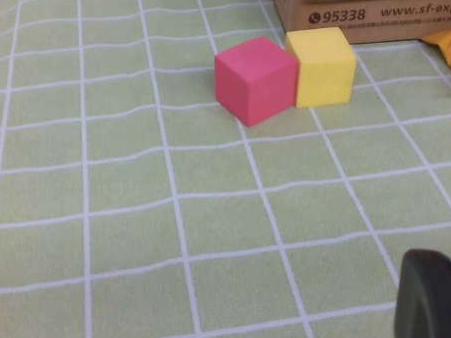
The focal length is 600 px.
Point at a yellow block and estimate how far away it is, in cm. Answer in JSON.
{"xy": [324, 53], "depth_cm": 37.9}
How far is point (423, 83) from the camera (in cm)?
41.6
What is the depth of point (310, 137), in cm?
37.6
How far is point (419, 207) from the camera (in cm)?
33.1
